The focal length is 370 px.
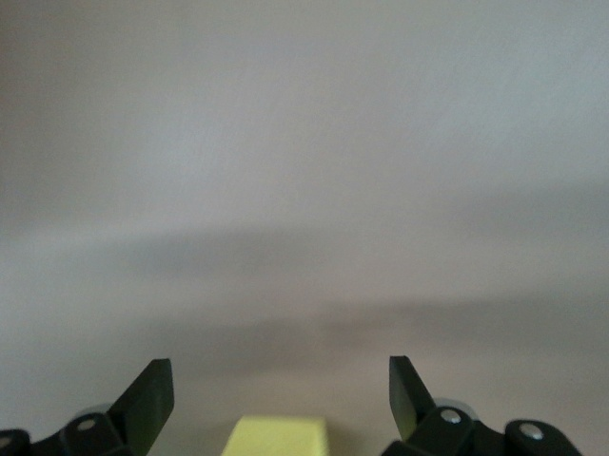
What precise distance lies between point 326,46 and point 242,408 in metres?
0.27

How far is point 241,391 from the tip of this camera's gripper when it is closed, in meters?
0.14

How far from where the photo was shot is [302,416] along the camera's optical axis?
275mm

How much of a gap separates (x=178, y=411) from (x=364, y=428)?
14.8 centimetres

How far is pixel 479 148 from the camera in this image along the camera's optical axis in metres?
0.23

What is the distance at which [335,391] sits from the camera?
0.877 feet

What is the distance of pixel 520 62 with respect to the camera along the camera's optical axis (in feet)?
0.71

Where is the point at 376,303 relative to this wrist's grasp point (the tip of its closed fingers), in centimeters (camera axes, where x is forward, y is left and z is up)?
(8.8, -5.8, 0.9)

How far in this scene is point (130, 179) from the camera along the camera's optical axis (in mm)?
269

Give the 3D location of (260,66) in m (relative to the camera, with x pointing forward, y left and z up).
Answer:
(0.241, 0.031, 0.108)

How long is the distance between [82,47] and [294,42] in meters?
0.15

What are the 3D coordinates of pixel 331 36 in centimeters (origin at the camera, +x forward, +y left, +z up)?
(23.1, -1.6, 12.2)

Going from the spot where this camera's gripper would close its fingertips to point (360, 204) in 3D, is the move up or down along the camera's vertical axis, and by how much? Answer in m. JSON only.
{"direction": "up", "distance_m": 0.076}

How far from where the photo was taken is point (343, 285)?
25.4cm

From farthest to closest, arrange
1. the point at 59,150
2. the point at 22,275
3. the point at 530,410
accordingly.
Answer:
the point at 22,275, the point at 59,150, the point at 530,410

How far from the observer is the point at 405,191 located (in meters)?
0.24

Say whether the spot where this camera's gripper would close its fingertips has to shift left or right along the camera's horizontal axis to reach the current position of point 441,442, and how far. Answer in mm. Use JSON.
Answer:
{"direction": "right", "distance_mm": 45}

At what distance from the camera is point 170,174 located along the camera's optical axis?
0.26 metres

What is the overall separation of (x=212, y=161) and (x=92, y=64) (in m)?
0.11

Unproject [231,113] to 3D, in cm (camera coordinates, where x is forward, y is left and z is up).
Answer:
(24.9, 5.1, 7.9)

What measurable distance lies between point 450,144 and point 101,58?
0.25 metres

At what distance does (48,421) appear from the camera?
0.32 metres

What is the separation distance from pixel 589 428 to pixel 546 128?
0.20m

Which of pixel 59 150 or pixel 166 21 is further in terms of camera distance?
pixel 59 150

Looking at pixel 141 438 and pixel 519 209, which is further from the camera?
pixel 519 209

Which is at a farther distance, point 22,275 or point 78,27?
point 22,275

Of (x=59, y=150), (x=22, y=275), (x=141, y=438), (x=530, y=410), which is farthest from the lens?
(x=22, y=275)
